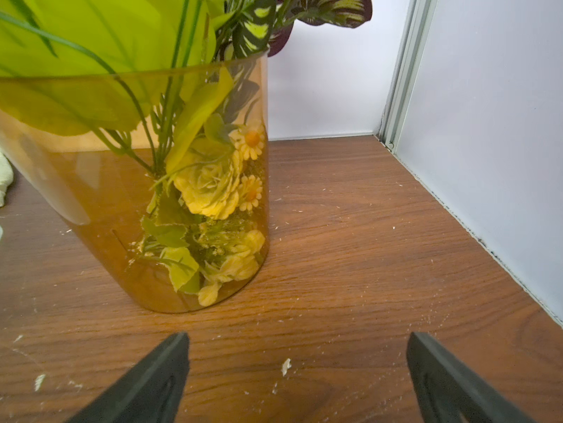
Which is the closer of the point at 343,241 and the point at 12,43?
the point at 12,43

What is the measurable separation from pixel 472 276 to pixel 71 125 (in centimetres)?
31.0

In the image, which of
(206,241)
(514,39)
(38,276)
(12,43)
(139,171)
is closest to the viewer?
(12,43)

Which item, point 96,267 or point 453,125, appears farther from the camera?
point 453,125

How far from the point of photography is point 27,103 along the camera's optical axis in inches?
3.59

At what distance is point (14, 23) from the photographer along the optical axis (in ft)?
0.254

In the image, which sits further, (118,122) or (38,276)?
(38,276)

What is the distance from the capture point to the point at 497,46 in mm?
287

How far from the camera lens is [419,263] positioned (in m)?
0.238

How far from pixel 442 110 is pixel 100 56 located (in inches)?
17.36

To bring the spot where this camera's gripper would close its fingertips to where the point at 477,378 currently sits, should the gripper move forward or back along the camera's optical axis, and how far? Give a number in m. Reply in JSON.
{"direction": "back", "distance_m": 0.031}

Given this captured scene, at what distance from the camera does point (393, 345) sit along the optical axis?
6.91 inches

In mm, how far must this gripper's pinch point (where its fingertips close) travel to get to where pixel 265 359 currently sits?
94

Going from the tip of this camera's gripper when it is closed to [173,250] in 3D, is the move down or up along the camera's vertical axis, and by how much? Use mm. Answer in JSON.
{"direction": "up", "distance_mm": 26}

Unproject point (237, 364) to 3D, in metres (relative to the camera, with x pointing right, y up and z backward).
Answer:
(-0.032, -0.103, -0.171)

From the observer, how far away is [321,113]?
1.445 feet

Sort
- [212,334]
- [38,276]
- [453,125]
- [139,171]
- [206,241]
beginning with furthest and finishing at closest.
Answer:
1. [453,125]
2. [38,276]
3. [212,334]
4. [206,241]
5. [139,171]

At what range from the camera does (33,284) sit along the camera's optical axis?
0.220 m

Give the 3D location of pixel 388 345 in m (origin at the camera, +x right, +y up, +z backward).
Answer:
(0.080, -0.093, -0.176)

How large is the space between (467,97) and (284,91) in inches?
10.69

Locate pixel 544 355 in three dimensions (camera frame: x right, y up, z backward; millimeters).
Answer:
(189, -96, -170)

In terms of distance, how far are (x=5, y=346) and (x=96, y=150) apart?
188 mm

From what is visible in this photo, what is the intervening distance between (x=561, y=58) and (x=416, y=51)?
21.4cm

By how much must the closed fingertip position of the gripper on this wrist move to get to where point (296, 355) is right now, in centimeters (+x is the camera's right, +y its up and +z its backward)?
(1.1, -4.8, -8.0)

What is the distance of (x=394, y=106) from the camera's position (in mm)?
454

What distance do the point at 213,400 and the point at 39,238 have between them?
0.268 m

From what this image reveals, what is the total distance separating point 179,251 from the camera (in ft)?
0.520
